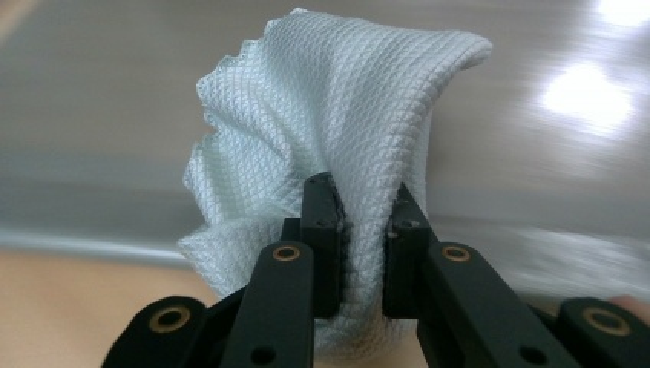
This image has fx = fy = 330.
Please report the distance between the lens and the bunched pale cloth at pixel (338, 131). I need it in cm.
Around 9.4 centimeters
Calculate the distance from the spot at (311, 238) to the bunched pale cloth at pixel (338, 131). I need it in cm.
Around 3.3 centimeters
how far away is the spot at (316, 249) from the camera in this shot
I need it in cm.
Around 7.7 centimeters
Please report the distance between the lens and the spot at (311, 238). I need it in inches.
Around 3.0 inches
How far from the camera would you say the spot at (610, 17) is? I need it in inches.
Around 9.1 inches
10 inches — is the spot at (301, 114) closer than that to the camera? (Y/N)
Y
